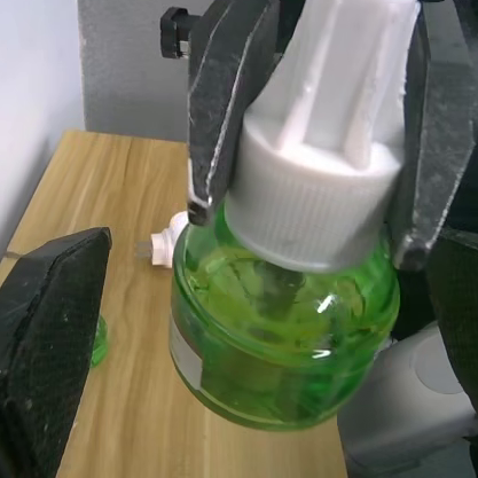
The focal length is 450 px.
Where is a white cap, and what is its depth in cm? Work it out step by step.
Position in the image: (320, 157)
Opposite edges: (255, 100), (403, 133)
Apparent span = sqrt((403 - 255)^2 + (133 - 100)^2) = 152 px
Actual span: about 2.5 cm
Distance = focal length * actual span / apparent span = 450 * 2.5 / 152 = 7.4 cm
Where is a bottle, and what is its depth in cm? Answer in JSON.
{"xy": [287, 299], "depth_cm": 8.7}
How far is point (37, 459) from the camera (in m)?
0.064
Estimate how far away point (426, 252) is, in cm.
7.1
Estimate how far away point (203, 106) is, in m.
0.072
